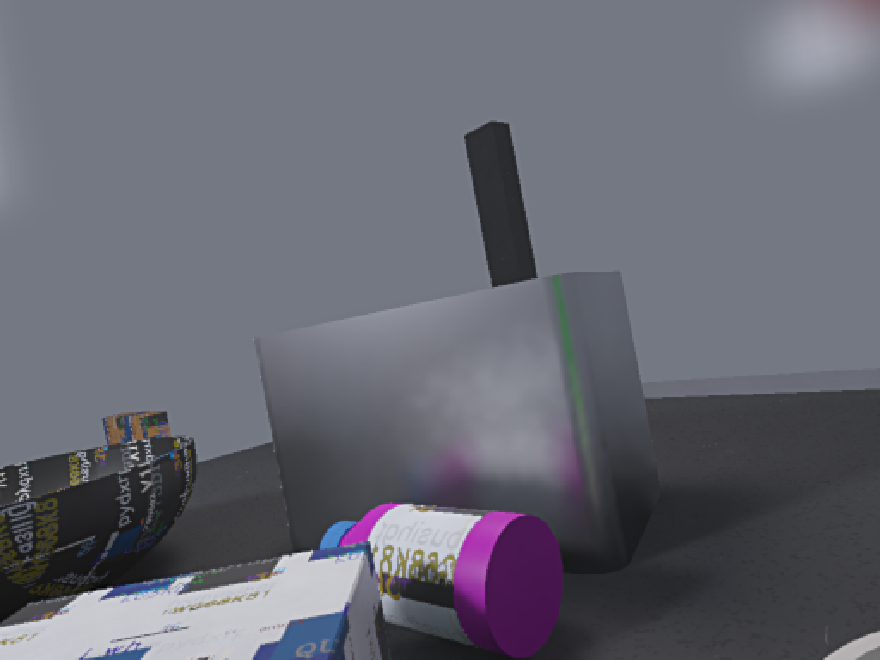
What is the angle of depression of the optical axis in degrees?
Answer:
roughly 0 deg
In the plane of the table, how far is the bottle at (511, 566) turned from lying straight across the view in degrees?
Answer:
roughly 42 deg
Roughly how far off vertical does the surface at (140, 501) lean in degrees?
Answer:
roughly 12 deg
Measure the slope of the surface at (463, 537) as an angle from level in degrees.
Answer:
roughly 31 deg
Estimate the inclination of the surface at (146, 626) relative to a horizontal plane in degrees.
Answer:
roughly 0 deg
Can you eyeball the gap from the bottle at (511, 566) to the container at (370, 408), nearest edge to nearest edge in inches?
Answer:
roughly 0.9 inches
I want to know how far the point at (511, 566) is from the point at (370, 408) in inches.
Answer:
roughly 5.5 inches
